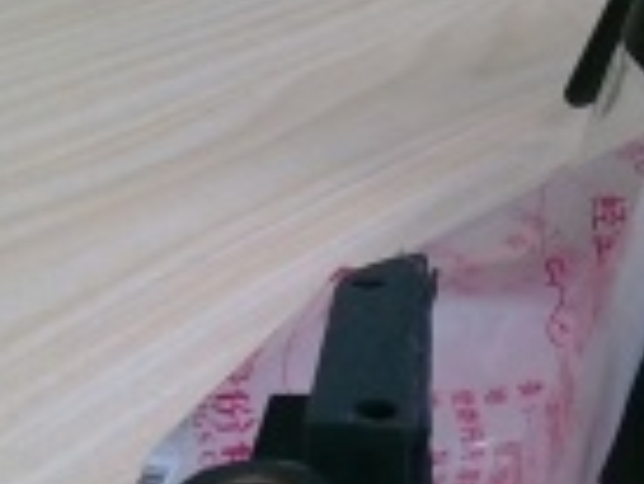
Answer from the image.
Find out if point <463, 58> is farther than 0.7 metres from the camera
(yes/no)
no
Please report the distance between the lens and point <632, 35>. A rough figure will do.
Approximately 0.24 metres.
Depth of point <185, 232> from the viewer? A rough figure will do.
0.27 metres or so.
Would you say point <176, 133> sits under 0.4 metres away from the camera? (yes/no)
yes
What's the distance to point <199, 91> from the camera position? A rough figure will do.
I'd say 0.31 metres.
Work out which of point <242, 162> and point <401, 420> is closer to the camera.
That would be point <401, 420>.
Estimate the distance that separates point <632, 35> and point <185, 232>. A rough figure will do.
roughly 0.12 metres
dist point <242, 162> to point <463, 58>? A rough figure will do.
Roughly 0.10 metres in a straight line.
